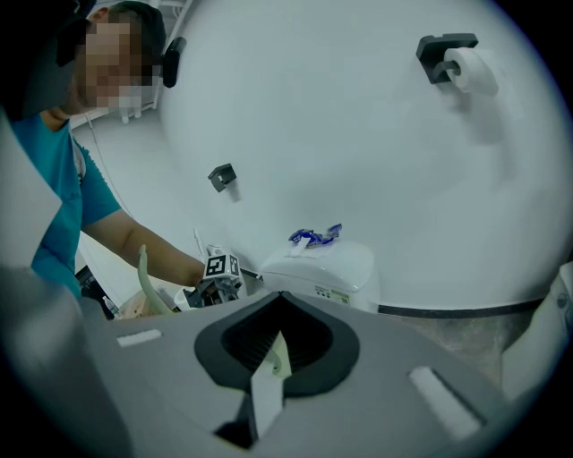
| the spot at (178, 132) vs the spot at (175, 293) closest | the spot at (178, 132) |
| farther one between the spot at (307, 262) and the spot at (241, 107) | the spot at (241, 107) |
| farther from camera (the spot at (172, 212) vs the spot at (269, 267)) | the spot at (172, 212) |
